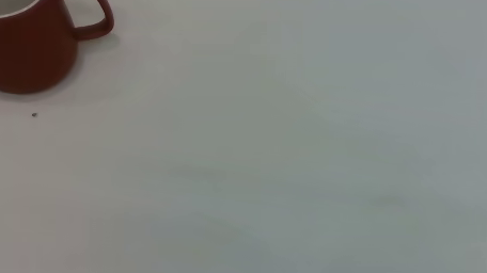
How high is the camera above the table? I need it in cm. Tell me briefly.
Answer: It's 45.3 cm up.
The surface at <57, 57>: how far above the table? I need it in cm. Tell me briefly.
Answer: Its height is 3.2 cm.
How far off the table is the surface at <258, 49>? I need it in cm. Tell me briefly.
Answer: Its height is 0.0 cm.
